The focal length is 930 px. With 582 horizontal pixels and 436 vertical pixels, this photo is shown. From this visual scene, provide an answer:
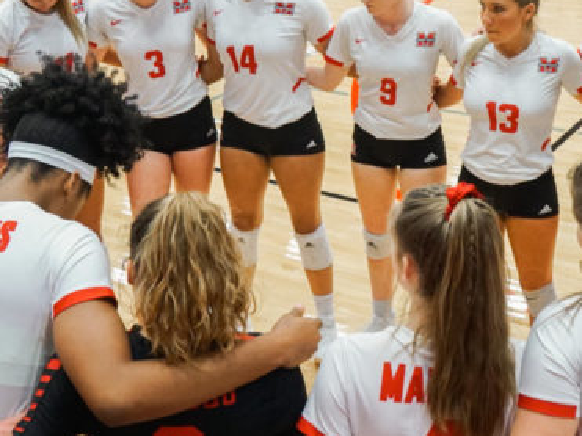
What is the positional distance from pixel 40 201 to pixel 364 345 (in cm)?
91

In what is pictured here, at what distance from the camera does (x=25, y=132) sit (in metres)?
2.46

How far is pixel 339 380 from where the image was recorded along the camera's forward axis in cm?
206

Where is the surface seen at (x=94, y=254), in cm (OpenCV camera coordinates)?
(-44, 8, 224)

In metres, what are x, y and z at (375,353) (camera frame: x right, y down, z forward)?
(0.19, 0.30, 2.07)

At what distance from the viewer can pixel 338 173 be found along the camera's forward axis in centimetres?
656

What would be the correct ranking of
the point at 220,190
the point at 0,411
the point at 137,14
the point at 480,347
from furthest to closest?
the point at 220,190
the point at 137,14
the point at 0,411
the point at 480,347

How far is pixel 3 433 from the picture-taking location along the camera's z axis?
2288 mm

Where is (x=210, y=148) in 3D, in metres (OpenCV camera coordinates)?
(-0.40, -0.36, 4.83)

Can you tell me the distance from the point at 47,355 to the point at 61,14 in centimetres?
266

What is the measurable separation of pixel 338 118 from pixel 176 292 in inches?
217

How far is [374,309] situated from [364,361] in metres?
2.68

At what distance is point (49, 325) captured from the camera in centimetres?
229

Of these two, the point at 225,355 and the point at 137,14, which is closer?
the point at 225,355

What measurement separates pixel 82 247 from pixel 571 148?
16.4 feet

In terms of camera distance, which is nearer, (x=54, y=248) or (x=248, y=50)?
(x=54, y=248)

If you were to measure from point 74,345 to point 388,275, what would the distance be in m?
2.71

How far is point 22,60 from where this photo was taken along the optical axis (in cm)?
460

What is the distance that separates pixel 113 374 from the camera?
6.77 ft

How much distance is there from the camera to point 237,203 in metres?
4.75

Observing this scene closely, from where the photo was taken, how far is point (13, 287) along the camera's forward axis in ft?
7.31

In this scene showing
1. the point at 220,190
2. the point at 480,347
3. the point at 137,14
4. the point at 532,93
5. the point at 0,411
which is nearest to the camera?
the point at 480,347
